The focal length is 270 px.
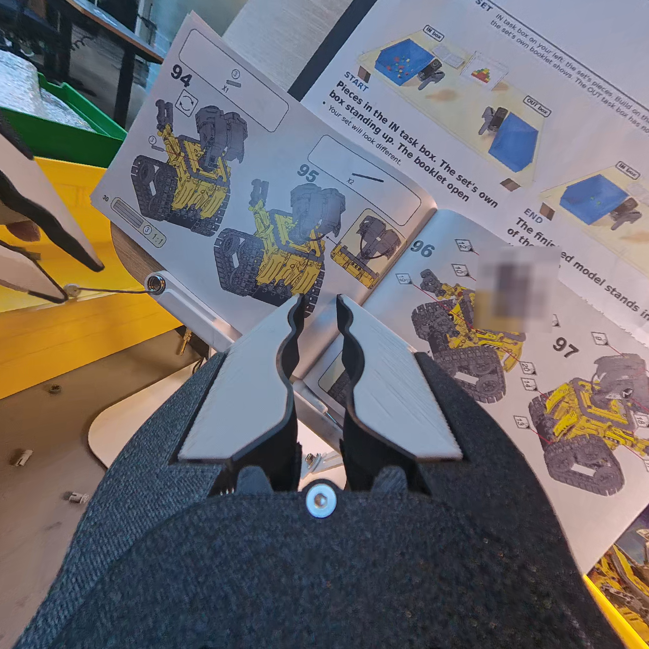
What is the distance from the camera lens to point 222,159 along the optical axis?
0.161 m

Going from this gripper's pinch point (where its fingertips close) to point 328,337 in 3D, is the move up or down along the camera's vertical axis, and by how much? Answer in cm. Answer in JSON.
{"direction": "down", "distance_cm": 2.2}

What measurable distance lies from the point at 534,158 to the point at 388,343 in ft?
0.481

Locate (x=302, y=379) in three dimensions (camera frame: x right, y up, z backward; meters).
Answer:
(-0.013, -0.031, -0.155)

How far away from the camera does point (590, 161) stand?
14.9cm

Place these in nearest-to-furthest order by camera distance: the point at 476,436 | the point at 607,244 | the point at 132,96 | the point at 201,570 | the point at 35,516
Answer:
the point at 201,570, the point at 476,436, the point at 607,244, the point at 35,516, the point at 132,96

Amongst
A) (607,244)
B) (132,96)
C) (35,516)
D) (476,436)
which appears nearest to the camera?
(476,436)

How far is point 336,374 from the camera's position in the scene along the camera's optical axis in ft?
0.497

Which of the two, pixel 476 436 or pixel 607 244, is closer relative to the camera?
pixel 476 436

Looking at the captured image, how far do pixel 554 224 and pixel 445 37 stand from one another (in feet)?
0.411

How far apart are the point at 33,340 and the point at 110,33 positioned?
11.150 feet

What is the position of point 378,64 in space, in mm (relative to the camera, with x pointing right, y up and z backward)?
(32, 154, -161)

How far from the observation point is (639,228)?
14.6 cm

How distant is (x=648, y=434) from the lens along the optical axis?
5.56 inches

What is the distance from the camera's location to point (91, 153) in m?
0.433

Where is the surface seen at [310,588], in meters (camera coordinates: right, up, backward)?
(-0.002, -0.040, -0.041)

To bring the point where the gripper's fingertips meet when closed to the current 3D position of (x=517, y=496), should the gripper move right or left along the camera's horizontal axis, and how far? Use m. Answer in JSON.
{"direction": "right", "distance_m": 0.040}

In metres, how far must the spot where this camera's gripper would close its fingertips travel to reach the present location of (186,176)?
0.112

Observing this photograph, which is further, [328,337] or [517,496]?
[328,337]

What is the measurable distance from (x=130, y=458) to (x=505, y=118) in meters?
0.227

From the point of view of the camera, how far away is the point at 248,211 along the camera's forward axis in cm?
15.9

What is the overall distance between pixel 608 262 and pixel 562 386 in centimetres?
7.2

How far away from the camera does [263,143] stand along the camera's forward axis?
0.516 ft

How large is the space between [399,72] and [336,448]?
0.217 m

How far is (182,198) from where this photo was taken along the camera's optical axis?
0.165 meters

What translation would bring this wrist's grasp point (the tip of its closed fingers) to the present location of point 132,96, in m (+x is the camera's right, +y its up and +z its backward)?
(-2.589, 3.063, -3.522)

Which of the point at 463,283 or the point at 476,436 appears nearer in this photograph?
the point at 476,436
